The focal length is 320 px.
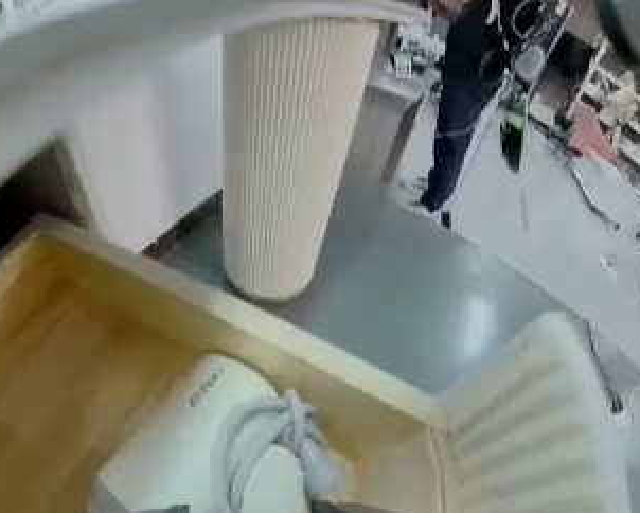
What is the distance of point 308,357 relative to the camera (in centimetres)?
15.0

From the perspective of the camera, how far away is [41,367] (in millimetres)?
174

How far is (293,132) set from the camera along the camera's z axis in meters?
0.606

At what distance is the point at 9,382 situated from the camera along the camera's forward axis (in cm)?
15.2

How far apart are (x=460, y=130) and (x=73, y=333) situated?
1694 mm

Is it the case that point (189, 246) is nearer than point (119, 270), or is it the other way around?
point (119, 270)

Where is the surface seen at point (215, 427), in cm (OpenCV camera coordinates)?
(-5.2, 8.6, 14.0)

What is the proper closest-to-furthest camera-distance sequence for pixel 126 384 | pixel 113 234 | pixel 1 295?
pixel 1 295, pixel 126 384, pixel 113 234

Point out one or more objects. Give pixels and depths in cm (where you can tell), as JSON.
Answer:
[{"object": "white hair dryer", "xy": [240, 511]}, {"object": "ribbed pedestal", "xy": [287, 153], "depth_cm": 63.4}]

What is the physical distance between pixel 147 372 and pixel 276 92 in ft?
1.693

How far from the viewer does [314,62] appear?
20.64 inches

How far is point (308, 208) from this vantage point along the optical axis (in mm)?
750

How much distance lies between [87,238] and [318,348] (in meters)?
0.153

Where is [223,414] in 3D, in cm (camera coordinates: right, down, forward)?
(-4.9, 8.1, 14.6)

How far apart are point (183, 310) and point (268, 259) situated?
65.4 centimetres

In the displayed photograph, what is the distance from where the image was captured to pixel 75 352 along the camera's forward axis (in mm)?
194

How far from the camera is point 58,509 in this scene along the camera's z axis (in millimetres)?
122

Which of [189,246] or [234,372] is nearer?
[234,372]
